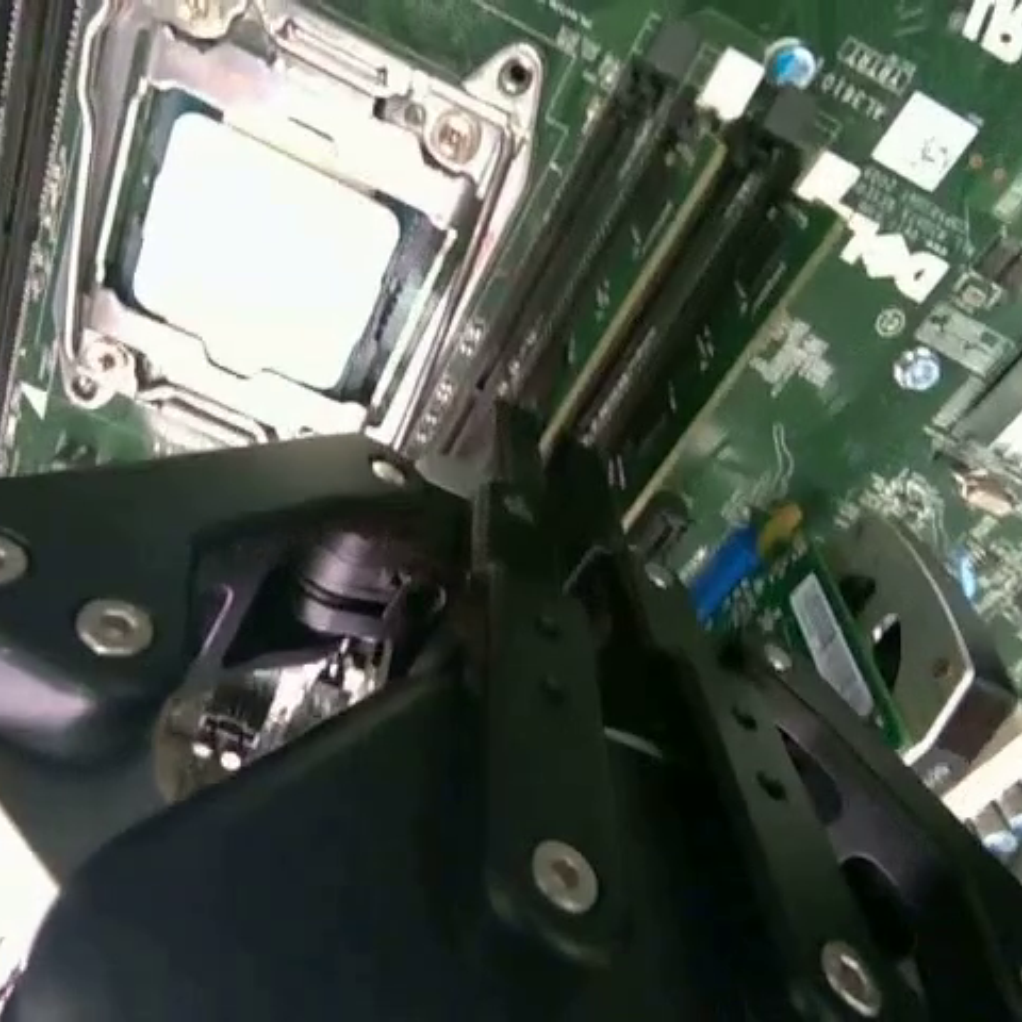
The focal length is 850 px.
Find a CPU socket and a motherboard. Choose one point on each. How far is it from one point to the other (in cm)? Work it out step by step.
CPU socket: pixel (301, 196), depth ≈ 14.8 cm
Motherboard: pixel (812, 256), depth ≈ 12.3 cm
Gap in the image plane ≈ 8.2 cm
Depth gap = 14.8 - 12.3 = 2.5 cm
Total distance = √(gap in the image plane² + depth gap²) = √(8.2² + 2.5²) = 8.6 cm
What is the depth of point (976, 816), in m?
0.22
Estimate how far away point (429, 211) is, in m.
0.15
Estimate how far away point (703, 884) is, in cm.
7.6
